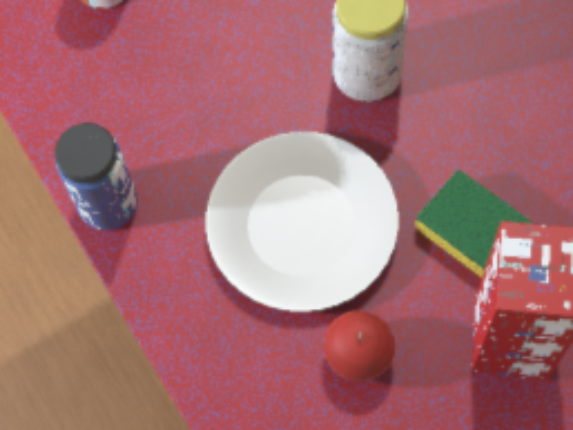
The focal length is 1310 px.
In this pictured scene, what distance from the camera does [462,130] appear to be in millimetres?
1322

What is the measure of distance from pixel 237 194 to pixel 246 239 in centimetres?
4.6

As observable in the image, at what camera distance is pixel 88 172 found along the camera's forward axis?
117.3 cm

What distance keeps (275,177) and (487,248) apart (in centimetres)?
21.7

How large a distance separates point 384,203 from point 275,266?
0.398 ft

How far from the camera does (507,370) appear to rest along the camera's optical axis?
121.6cm

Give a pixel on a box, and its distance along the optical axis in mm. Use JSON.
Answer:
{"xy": [531, 299], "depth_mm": 1047}

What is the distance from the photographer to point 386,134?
4.341 feet

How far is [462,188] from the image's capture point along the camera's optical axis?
1268 mm

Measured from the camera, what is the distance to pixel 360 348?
1.186 m

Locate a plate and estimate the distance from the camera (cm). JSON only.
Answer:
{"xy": [302, 221], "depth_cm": 128.9}

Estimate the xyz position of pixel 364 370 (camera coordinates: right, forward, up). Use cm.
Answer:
(7.0, 119.1, -14.1)

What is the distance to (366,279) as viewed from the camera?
49.23 inches

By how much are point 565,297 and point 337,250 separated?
287mm

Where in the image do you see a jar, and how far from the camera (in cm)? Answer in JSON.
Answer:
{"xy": [368, 36], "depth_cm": 121.0}

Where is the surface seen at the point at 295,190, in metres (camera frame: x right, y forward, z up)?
(0.009, 1.301, 0.024)

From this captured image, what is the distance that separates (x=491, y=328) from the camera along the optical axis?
1095mm
